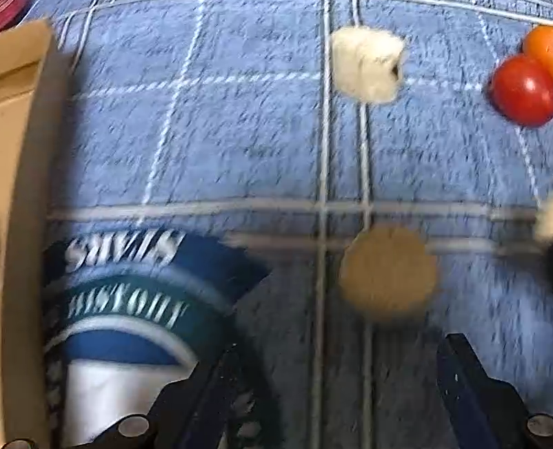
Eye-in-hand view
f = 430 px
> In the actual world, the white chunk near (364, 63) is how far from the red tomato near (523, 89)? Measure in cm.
Approximately 6.8 cm.
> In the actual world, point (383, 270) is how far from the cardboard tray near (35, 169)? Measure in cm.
Approximately 13.4 cm.
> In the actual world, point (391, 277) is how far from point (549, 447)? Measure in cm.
Approximately 6.6 cm.
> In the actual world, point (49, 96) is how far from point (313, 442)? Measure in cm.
Approximately 17.4 cm.
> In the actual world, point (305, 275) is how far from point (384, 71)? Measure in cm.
Approximately 8.9 cm.
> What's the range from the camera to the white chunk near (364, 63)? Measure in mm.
That's 160 mm.
